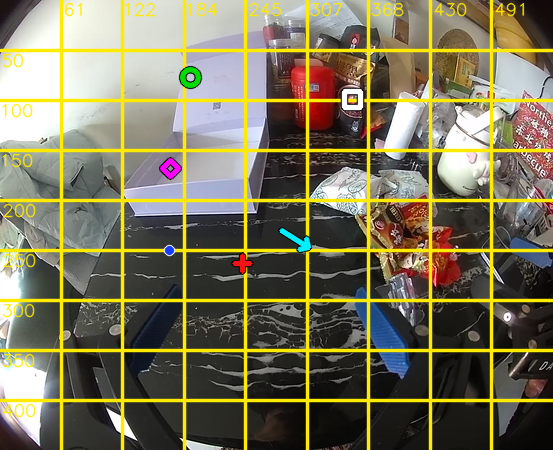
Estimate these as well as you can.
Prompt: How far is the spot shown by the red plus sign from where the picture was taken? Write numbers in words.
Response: Twenty-five centimetres

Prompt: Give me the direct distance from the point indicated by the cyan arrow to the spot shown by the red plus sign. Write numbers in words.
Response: Eight centimetres

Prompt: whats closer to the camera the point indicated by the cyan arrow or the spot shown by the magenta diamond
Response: The point indicated by the cyan arrow

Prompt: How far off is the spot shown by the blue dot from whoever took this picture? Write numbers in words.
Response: Twenty-seven centimetres

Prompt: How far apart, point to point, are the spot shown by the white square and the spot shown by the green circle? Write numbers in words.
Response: Forty-one centimetres

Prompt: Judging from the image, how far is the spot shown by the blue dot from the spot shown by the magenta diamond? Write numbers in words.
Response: Twenty-three centimetres

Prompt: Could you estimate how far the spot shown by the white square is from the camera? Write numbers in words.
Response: Thirty-nine centimetres

